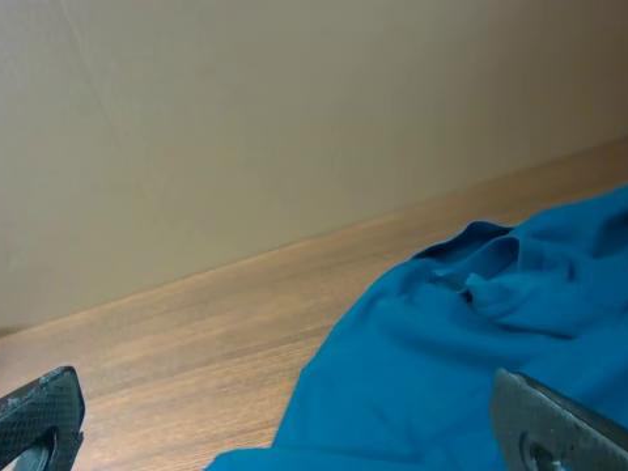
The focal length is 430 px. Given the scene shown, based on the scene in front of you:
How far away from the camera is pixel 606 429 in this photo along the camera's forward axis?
68 mm

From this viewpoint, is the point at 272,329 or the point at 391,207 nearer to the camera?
the point at 272,329

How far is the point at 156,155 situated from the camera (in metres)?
0.56

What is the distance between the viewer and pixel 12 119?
525 mm

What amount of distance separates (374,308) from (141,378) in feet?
0.86

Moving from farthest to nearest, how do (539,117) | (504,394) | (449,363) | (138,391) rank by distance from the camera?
(539,117), (138,391), (449,363), (504,394)

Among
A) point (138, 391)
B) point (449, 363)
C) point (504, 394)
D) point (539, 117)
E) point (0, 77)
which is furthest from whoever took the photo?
point (539, 117)

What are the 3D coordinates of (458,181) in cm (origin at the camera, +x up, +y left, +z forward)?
(7.8, -20.8, 61.9)

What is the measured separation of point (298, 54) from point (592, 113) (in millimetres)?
408

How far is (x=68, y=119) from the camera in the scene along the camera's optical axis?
1.744 feet

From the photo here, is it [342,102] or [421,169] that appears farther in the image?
[421,169]

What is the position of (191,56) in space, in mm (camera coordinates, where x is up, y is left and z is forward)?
(219, 150, 512)

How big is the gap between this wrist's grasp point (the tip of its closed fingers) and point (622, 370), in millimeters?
226

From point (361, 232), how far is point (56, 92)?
43.5 cm

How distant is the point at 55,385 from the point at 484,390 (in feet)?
0.96

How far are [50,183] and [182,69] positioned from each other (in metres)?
0.25

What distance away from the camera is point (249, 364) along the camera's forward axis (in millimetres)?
418

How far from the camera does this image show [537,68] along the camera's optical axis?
0.56m

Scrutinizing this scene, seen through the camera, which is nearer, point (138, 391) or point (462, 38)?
point (138, 391)

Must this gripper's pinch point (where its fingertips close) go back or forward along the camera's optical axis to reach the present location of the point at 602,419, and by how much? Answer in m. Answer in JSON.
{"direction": "back", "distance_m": 0.024}

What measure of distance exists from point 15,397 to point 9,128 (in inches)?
23.42

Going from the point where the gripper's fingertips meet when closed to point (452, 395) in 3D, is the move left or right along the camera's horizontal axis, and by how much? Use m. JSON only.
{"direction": "right", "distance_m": 0.104}

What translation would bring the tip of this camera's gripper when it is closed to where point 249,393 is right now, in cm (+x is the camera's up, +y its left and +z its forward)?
(-10.8, 5.4, 28.7)

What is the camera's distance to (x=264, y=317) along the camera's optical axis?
48.4 cm

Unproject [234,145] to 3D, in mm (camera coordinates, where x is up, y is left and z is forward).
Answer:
(120, 106, 566)

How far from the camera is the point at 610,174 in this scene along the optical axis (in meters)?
0.53

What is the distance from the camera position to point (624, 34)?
54.8 cm
